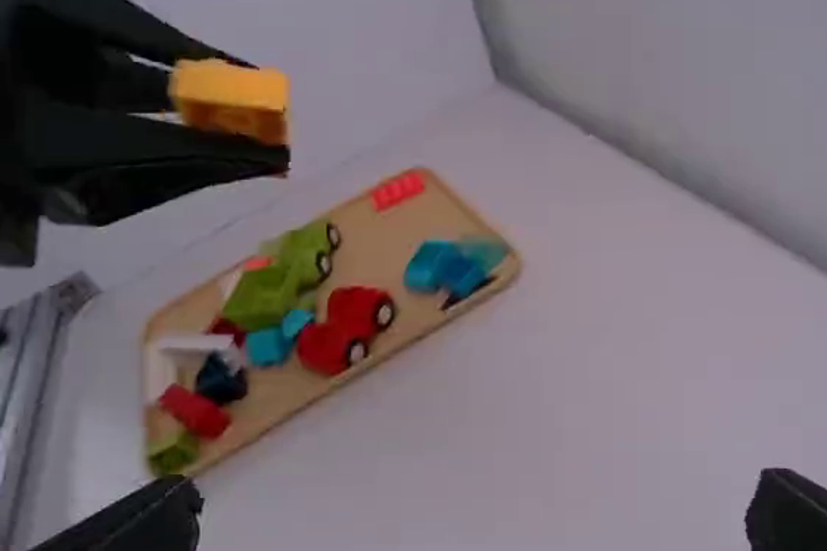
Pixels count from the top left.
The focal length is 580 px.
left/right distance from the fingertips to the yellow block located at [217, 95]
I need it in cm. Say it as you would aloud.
Eight centimetres to the left.
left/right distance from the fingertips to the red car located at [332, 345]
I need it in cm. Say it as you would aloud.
Thirteen centimetres to the left.
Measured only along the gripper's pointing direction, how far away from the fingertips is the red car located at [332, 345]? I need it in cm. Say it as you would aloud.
Thirty-six centimetres.
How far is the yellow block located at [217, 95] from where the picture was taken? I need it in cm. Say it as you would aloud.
Seventeen centimetres.
